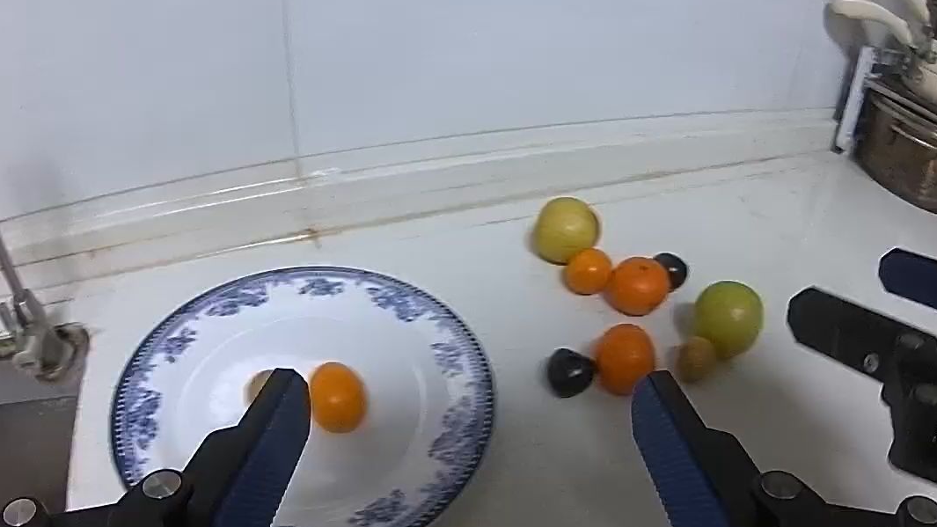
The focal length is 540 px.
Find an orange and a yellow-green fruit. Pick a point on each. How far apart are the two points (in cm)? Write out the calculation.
Orange: at (625, 347), depth: about 28.3 cm
Yellow-green fruit: at (567, 224), depth: about 38.1 cm
Difference across the image: about 7.1 cm
Depth difference = 38.1 - 28.3 = 9.8 cm
Straight-line distance = sqrt(difference across the image^2 + depth difference^2) = sqrt(7.1^2 + 9.8^2) = 12.1 cm
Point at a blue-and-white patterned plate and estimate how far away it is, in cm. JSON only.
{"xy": [362, 491], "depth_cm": 23.4}
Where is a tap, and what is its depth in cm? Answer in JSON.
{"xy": [44, 352], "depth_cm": 28.3}
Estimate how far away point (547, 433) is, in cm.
27.4
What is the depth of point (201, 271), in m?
0.38
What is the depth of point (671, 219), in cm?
46.9
